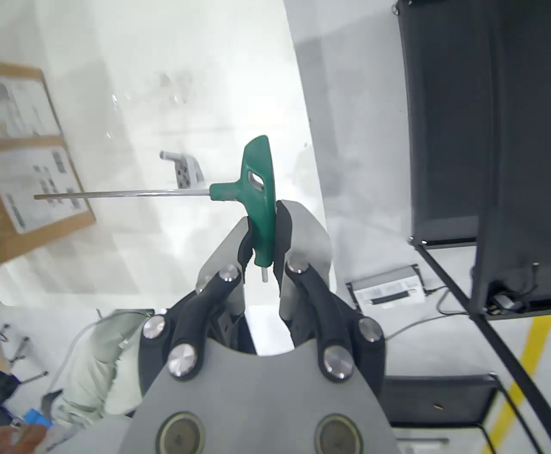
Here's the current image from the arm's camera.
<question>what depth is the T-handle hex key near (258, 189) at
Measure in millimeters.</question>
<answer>111 millimeters</answer>
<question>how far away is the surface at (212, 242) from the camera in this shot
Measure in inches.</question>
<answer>11.3 inches</answer>
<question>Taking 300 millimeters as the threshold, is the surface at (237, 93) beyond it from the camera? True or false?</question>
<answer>false</answer>
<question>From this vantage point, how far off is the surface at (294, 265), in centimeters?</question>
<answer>8.5 centimeters</answer>
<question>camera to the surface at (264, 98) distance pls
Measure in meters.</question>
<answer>0.209 meters</answer>
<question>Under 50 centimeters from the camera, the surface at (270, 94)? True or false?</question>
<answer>true</answer>
